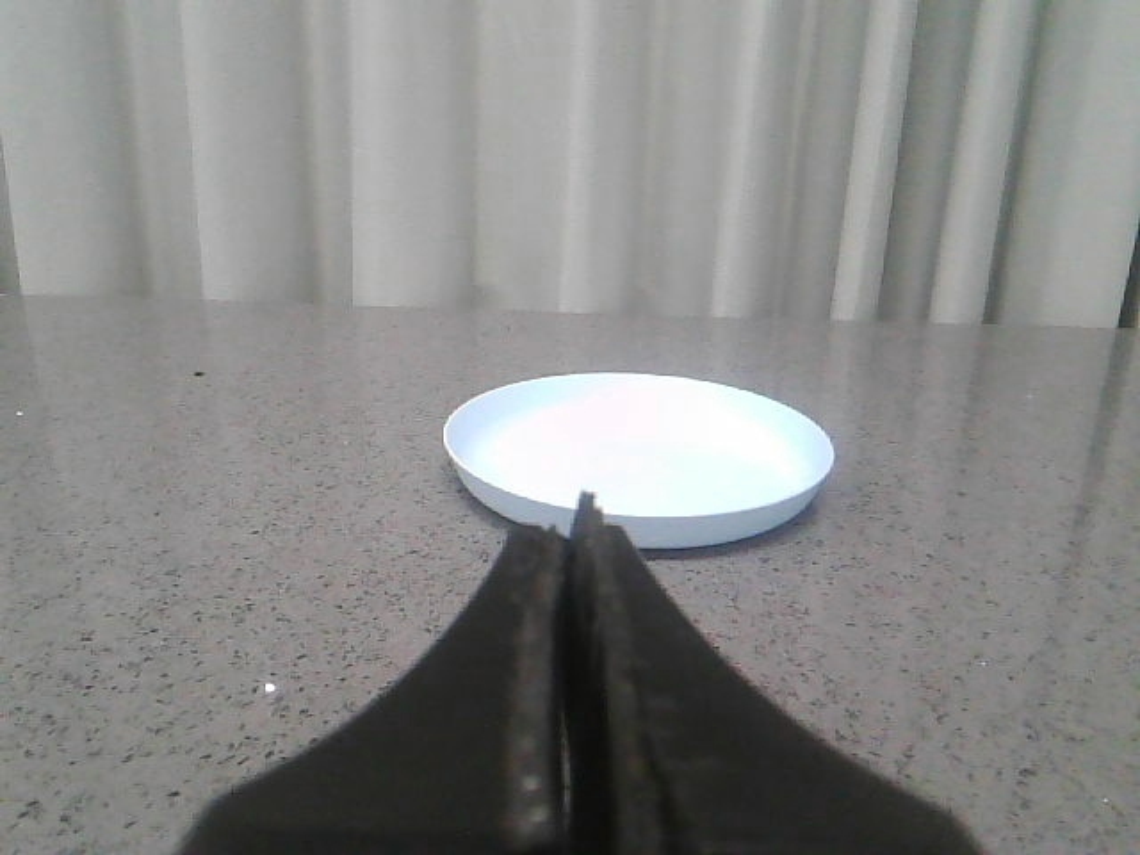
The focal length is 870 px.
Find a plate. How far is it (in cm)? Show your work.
Pixel: (686, 462)
Endpoints: (448, 452), (829, 469)
Apparent span = sqrt((829 - 448)^2 + (469 - 452)^2) = 381 px
Physical span ≈ 17.5 cm
Depth = focal length * physical span / apparent span = 870 * 17.5 / 381 = 40.0 cm
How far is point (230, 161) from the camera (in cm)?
71.9
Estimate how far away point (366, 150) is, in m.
0.714
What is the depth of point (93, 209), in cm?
74.7
